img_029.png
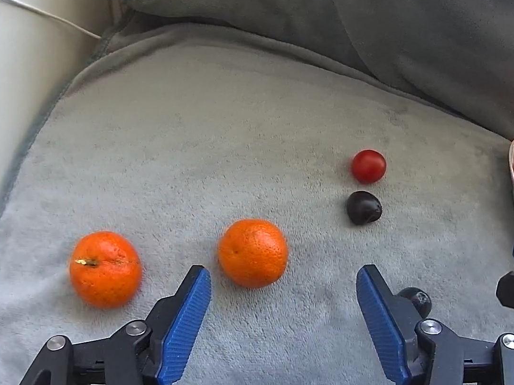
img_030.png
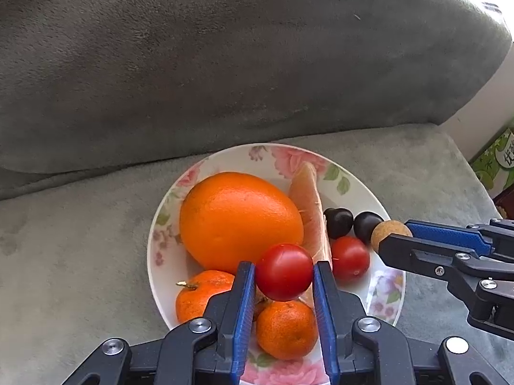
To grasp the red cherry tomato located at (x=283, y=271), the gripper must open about 0.02 m.
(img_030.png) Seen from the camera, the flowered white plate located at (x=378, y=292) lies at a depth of 0.20 m.
